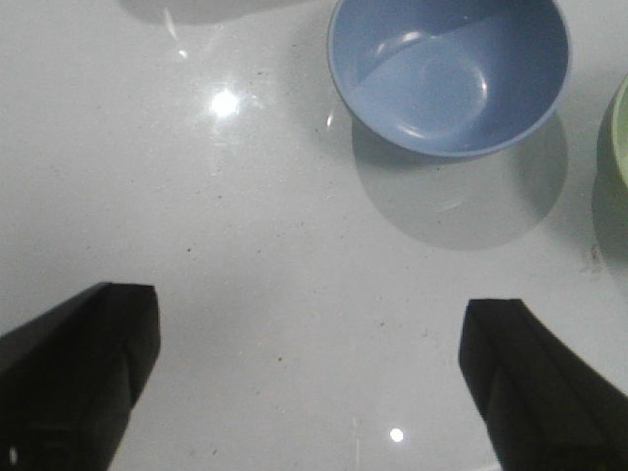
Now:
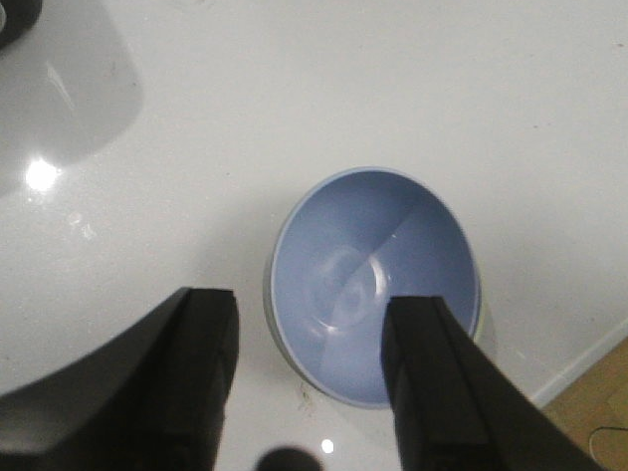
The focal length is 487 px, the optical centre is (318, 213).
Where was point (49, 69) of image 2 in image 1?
out of view
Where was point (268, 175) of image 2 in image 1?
[599, 35]
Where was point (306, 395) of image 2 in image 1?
[595, 257]
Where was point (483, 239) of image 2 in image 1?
out of view
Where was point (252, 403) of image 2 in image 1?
[539, 246]
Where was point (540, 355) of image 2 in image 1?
out of view
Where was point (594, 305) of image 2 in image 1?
out of view
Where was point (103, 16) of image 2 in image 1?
out of view
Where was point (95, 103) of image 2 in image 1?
out of view
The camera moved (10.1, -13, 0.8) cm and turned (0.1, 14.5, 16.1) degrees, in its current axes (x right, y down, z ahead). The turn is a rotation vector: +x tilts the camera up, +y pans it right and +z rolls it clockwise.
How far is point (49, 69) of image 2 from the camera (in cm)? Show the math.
Same point in image 1: out of view, so can't triangulate
Depth ≈ 36.6 cm
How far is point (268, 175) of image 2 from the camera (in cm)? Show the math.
Same point in image 1: (599, 35)
Lens distortion: small
Without the rotation = (599, 35) rotated by (-0.1, -14.5, -16.1) degrees = (402, 4)
Parallax in y = 4 - 175 = -171 px
Pixels from centre = 4 - 213 = -209 px
Depth = (focal length * move down - pixels from centre * move ahead) / parallax = (487 * (-13) - (-209) * 0.8) / (-171) = (-6331 - (-167.2)) / (-171) = -6163.8 / (-171) = 36.0 cm
